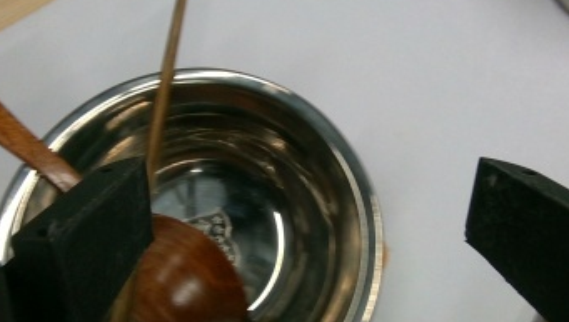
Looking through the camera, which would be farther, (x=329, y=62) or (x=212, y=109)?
(x=329, y=62)

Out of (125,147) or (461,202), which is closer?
(125,147)

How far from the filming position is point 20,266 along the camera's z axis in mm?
57

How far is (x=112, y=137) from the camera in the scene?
0.502 ft

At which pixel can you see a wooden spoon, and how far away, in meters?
[182, 282], 0.142 meters

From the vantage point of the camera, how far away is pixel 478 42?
25.3 cm

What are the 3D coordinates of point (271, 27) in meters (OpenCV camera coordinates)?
(-0.009, -0.088, 0.236)

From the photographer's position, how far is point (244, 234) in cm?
18.0

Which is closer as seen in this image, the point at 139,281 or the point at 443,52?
the point at 139,281

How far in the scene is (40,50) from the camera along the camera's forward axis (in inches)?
8.21

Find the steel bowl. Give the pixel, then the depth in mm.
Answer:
(324,155), 153 mm

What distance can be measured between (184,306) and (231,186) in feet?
0.209

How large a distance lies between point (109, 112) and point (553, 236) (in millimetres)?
150

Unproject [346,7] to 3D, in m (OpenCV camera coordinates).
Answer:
(0.043, -0.108, 0.251)

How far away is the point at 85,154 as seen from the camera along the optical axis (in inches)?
5.74

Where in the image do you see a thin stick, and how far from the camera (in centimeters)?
(166, 74), 15.3 centimeters

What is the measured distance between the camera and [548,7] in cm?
27.6

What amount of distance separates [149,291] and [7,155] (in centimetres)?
11.5

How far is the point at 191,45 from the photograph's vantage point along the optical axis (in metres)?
0.222

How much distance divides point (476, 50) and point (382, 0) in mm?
74
